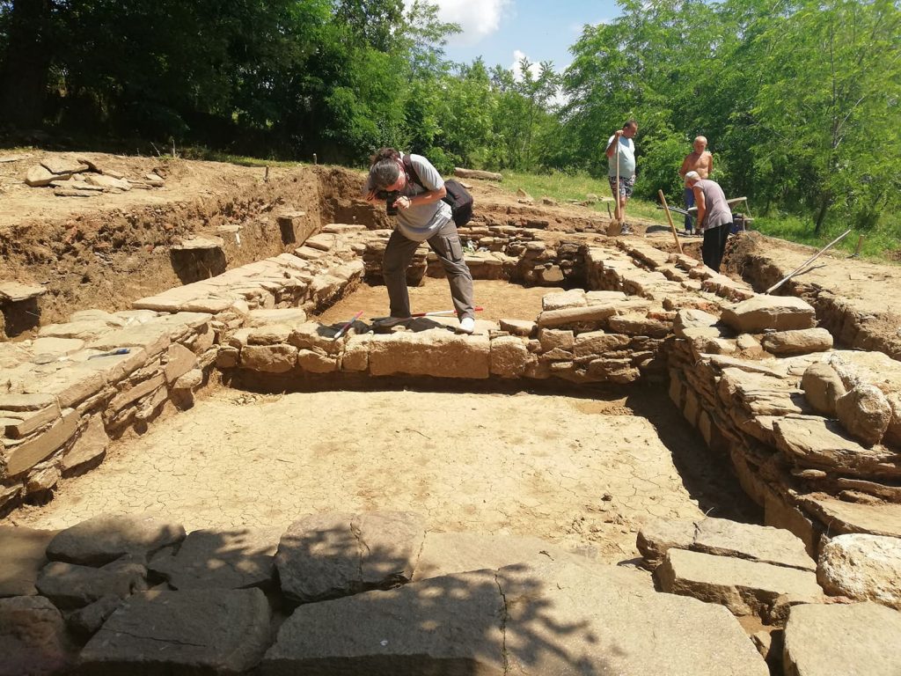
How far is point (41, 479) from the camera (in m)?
3.365
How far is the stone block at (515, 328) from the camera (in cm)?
561.3
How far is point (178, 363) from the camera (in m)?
4.785
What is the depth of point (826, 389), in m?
3.479
